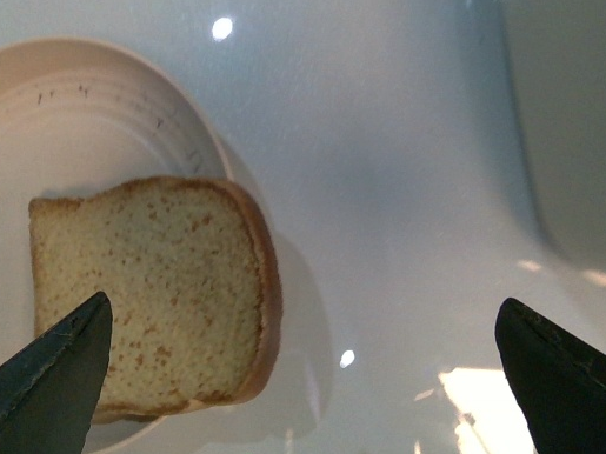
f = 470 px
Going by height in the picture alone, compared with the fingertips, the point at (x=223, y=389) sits lower.
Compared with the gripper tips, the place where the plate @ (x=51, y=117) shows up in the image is higher.
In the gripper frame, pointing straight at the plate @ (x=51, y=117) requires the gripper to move down.
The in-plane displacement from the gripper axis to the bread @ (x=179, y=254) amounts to 1.8 inches to the left and 2.1 inches down.
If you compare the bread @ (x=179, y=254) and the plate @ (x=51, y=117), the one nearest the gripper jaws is the bread.
